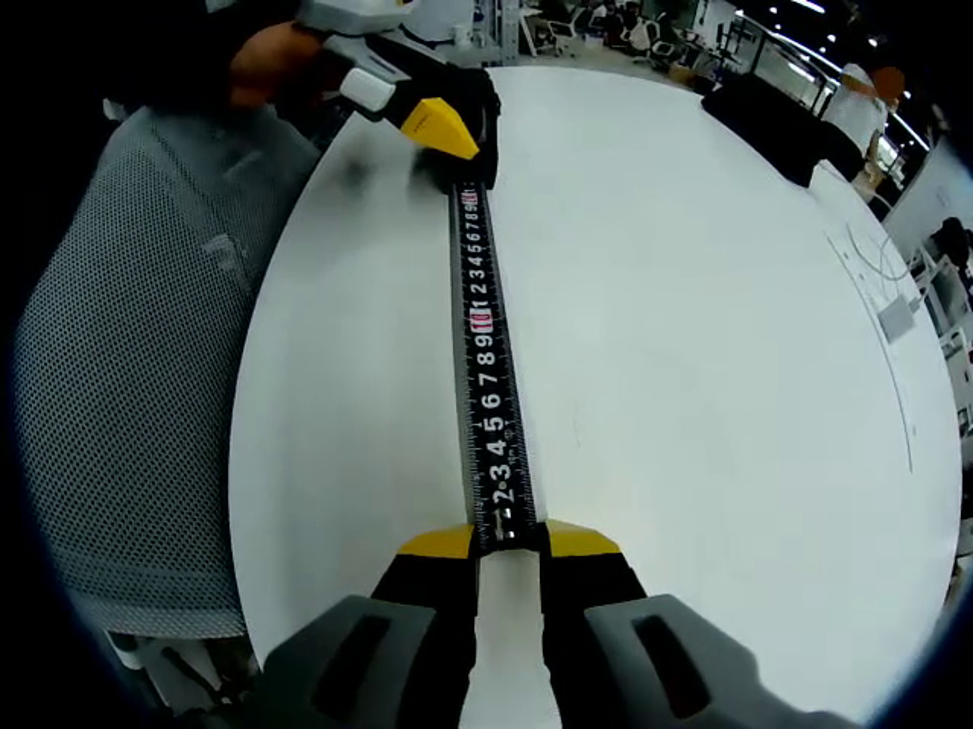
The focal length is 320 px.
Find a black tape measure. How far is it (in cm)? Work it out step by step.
Pixel: (491, 424)
Opposite edges: (456, 371), (513, 363)
Size in the image = √((513 - 456)² + (371 - 363)²) = 58 px
Real size ≈ 2.6 cm
Depth = focal length · real size / size in the image = 320 · 2.6 / 58 = 14.3 cm
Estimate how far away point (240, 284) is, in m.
0.183
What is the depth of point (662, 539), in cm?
11.9
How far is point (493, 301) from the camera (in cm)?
15.4
